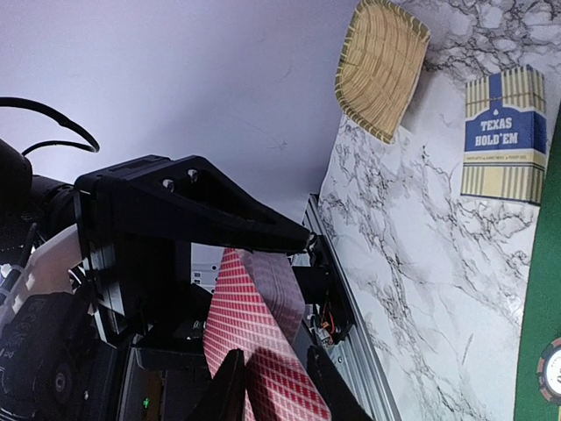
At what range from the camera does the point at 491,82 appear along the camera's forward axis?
163 millimetres

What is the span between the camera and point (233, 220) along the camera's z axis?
0.12m

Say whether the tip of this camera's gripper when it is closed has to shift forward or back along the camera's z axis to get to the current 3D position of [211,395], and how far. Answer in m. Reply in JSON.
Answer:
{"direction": "back", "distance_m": 0.028}

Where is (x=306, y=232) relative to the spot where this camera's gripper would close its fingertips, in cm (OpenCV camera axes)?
(1.3, -4.2, 3.3)

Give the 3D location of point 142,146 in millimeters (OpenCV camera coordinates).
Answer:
(-257, -123, 548)

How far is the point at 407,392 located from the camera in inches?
9.60

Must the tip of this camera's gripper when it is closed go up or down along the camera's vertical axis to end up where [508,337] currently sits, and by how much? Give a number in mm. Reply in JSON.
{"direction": "down", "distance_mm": 36}

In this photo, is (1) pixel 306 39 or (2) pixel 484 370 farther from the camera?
(1) pixel 306 39

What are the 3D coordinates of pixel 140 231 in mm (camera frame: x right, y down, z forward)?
(-52, 9, 111)

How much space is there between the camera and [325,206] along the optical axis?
546mm

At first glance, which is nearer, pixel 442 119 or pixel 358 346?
pixel 442 119

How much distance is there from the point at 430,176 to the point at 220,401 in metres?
0.27

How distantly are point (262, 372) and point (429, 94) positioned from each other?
297mm

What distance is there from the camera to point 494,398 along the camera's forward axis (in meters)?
0.14

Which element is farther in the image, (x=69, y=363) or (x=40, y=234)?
(x=40, y=234)

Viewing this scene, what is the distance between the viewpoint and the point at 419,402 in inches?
8.75

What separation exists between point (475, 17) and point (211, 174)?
0.26m

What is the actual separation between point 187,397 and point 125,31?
332.3cm

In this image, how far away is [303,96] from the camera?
52.5 cm

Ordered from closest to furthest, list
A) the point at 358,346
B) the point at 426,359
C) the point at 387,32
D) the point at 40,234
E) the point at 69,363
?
the point at 69,363, the point at 40,234, the point at 426,359, the point at 387,32, the point at 358,346

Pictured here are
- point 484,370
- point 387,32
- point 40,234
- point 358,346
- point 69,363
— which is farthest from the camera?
point 358,346

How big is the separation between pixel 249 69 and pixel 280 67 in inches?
2.12

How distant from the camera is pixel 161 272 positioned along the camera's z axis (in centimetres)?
15.5

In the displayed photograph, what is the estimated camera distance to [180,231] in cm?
11.2

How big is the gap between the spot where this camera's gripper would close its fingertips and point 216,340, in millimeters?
29

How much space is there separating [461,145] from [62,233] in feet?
0.94

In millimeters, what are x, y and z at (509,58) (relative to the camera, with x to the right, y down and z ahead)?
(178, -113, 159)
